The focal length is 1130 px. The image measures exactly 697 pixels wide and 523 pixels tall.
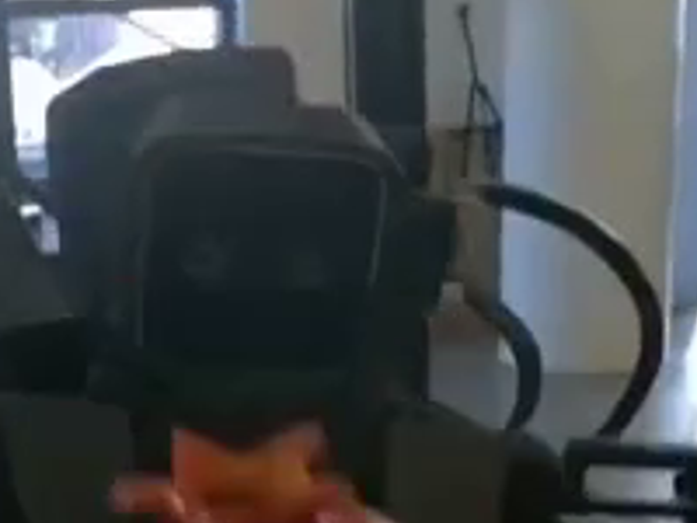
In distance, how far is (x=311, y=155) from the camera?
0.206m

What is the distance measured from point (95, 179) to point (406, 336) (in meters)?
0.082

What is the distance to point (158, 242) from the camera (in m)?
0.206

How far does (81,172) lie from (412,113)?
37.6 cm

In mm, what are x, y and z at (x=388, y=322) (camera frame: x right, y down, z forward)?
(7, 12, 219)

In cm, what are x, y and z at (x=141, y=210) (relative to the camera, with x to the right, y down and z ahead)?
(-3.8, -0.9, 20.6)

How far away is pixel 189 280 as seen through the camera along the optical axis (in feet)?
0.685

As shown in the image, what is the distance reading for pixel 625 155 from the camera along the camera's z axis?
5013mm

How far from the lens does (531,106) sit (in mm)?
5131

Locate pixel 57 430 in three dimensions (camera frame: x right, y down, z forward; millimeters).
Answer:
(-48, 28, 179)

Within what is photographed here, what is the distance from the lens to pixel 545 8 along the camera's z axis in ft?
16.702

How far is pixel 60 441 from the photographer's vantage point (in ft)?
0.582

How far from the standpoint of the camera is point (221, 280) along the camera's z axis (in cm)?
20.9

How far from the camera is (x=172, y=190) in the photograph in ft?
0.670
